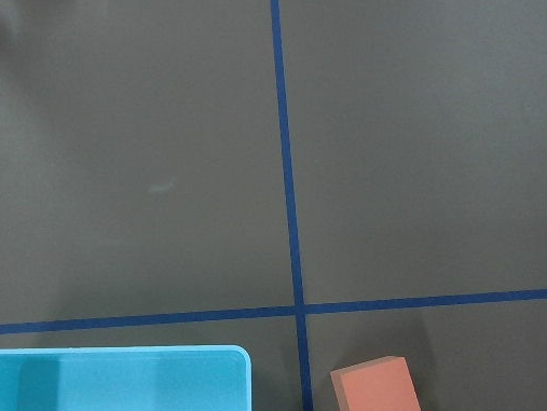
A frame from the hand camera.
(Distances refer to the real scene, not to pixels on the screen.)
* **Euclidean the spot at (137, 140)–the spot at (408, 162):** 30.9 cm.
* **the spot at (405, 126) observed depth:** 59.0 cm.
* **the spot at (367, 160) distance to camera:** 57.7 cm.
* **the spot at (408, 162) z distance from camera:** 57.8 cm.
* **spatial distance the spot at (527, 145) to the spot at (405, 126):** 14.2 cm.
* **spatial distance the spot at (16, 259) to the spot at (367, 160):** 40.0 cm.
